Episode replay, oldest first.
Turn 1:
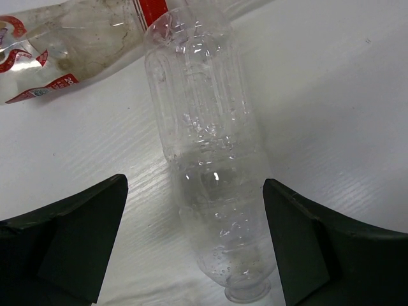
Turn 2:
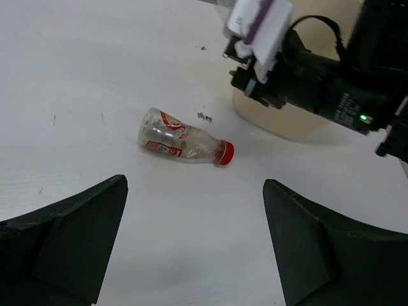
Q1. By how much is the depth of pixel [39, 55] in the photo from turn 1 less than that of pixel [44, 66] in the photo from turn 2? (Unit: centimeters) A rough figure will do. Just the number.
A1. 19

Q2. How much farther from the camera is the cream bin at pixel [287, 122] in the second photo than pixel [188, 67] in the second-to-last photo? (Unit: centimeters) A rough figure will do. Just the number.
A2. 26

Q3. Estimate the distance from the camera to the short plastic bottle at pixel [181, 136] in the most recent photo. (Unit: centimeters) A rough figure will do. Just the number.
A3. 36

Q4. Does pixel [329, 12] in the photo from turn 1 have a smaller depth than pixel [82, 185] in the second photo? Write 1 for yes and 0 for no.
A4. 1

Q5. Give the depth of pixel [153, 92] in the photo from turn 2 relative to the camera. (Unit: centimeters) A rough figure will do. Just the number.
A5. 43

